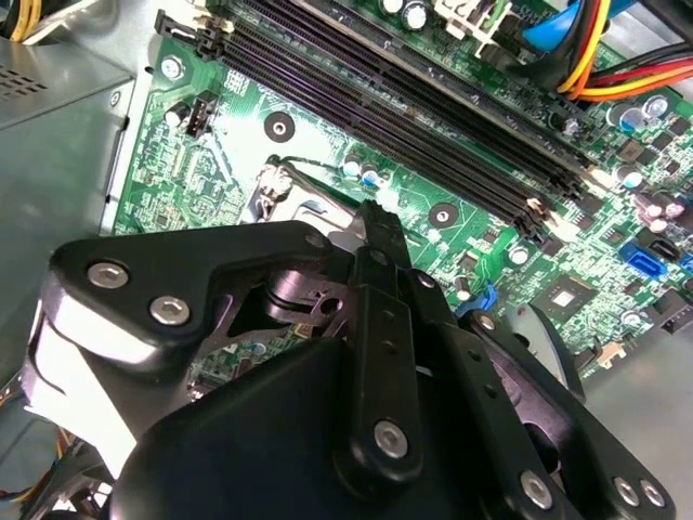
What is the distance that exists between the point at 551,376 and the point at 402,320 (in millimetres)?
47

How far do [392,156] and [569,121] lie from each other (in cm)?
6.1

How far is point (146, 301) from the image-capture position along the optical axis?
7.0cm

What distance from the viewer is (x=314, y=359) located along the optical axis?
8.1 centimetres

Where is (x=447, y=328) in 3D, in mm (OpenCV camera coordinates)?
(24, 17, 102)

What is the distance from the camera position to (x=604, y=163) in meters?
0.162

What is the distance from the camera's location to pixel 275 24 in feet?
0.465

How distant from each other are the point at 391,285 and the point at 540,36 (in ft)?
0.265

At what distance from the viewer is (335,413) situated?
72 millimetres

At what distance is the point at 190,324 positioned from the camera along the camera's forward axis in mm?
70

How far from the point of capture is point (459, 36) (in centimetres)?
12.7

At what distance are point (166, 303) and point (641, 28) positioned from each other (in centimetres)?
17.2

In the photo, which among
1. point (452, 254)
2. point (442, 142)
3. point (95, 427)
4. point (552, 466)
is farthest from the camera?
point (452, 254)

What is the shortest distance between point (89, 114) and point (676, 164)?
213 millimetres

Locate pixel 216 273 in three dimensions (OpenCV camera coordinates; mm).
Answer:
(-26, 3, 85)

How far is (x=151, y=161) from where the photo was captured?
0.577ft

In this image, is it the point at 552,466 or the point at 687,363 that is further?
the point at 687,363

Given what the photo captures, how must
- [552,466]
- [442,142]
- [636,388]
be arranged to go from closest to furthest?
[552,466] < [442,142] < [636,388]

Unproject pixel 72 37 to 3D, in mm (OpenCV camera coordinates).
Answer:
(-102, -82, 159)

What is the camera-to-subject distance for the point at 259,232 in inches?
4.10

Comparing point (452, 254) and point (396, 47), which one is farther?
point (452, 254)

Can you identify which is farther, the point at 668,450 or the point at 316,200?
the point at 668,450

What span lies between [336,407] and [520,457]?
0.032 metres
